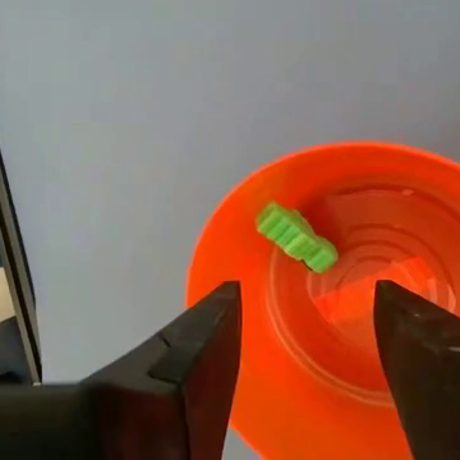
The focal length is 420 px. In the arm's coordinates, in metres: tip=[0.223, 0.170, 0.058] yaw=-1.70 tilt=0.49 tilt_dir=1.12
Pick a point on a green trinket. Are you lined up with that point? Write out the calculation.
Green trinket: pixel (297, 239)
Where the gripper would land: (365, 250)
Gap right in the image ≈ -0.019 m
Gap up in the image ≈ 0.007 m
Image right, in the arm's axes = (cos(yaw), sin(yaw)) = (cos(-1.70), sin(-1.70)) = (-0.129, -0.992)
Image up, in the arm's axes = (-sin(yaw), cos(yaw)) = (0.992, -0.129)
Move = gap right · image right + gap up · image up = -0.019 · (-0.129, -0.992) + 0.007 · (0.992, -0.129) = (0.009, 0.018) m
New position = tip + move = (0.223, 0.170) + (0.009, 0.018) = (0.232, 0.188) m
Length of the move = √(0.009² + 0.018²) = 0.02012 m
Lined up (within 0.02 m)? 0.02012 ≥ 0.02, so no
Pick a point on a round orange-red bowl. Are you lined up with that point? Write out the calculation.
Round orange-red bowl: pixel (345, 325)
Where the gripper would land: (365, 250)
Gap right in the image ≈ -0.008 m
Gap up in the image ≈ -0.033 m
Image right, in the arm's axes = (cos(yaw), sin(yaw)) = (cos(-1.70), sin(-1.70)) = (-0.129, -0.992)
Image up, in the arm's axes = (-sin(yaw), cos(yaw)) = (0.992, -0.129)
Move = gap right · image right + gap up · image up = -0.008 · (-0.129, -0.992) + (-0.033) · (0.992, -0.129) = (-0.032, 0.012) m
New position = tip + move = (0.223, 0.170) + (-0.032, 0.012) = (0.191, 0.182) m
Length of the move = √((-0.032)² + 0.012²) = 0.034 m
Lined up (within 0.02 m)? 0.034 ≥ 0.02, so no
